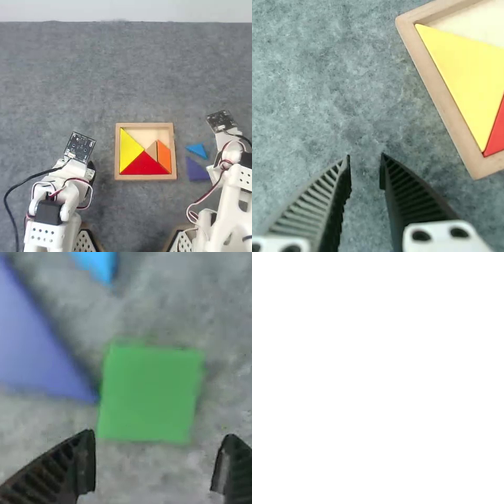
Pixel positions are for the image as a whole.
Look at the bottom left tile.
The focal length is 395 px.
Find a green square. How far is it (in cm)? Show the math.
Pixel: (150, 391)
Edge pixels: (101, 389), (197, 399)
Size in the image = √((197 − 101)² + (399 − 389)²) = 97 px
Real size ≈ 3.5 cm
Depth = focal length × real size / size in the image = 395 × 3.5 / 97 = 14.3 cm
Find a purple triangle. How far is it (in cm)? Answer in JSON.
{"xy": [18, 338], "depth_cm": 13.5}
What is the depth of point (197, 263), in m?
0.14
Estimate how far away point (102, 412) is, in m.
0.14
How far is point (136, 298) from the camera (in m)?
0.14
